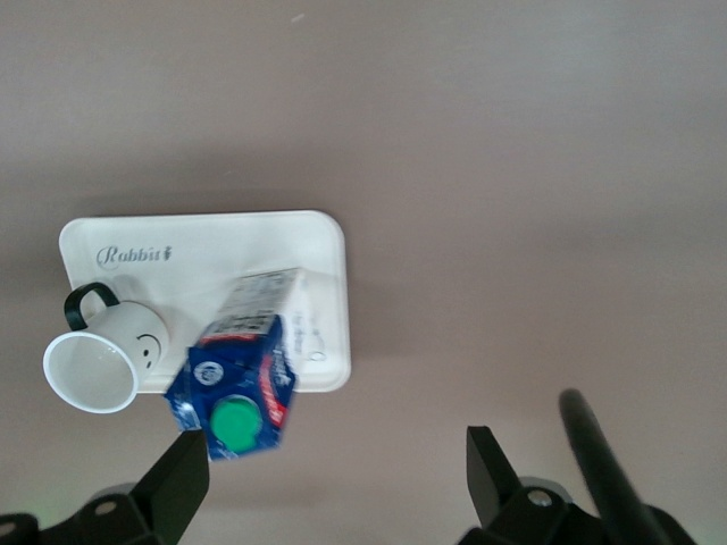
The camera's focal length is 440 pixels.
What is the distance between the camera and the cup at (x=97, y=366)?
It's 47.4 centimetres away.
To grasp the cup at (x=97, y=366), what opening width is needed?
8.5 centimetres, roughly.
